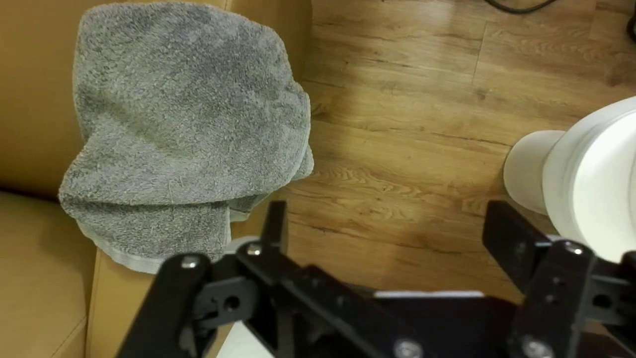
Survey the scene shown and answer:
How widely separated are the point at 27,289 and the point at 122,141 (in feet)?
0.770

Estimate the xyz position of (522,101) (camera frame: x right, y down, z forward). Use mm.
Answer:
(581, -225, 1045)

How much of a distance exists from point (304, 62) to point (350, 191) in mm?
403

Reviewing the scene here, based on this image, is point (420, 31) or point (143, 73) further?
point (420, 31)

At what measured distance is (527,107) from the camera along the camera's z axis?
1.046m

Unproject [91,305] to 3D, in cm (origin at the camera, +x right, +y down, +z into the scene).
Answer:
(-24.5, 13.4, 39.0)

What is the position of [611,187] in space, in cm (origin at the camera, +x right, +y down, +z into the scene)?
(45.1, 1.2, 56.5)

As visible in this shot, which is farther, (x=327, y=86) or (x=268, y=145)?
(x=327, y=86)

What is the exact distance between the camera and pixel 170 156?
13.51 inches

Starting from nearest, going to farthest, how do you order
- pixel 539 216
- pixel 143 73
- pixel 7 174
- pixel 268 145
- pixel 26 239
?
pixel 143 73 < pixel 268 145 < pixel 26 239 < pixel 7 174 < pixel 539 216

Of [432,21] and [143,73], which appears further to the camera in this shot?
[432,21]

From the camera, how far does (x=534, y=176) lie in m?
0.848

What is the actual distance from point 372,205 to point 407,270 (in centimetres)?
22.6

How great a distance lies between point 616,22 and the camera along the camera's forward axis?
101.5cm

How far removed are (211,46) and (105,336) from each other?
1.061 ft

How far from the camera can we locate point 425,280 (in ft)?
3.647

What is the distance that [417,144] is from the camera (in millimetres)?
1073

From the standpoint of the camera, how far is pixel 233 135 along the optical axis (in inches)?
13.98

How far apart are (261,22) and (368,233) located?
2.534 ft

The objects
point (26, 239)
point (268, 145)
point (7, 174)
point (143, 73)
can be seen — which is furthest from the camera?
point (7, 174)

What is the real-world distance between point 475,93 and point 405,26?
28.0 centimetres

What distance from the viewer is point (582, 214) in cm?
60.1

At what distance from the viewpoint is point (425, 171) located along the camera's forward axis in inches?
42.47
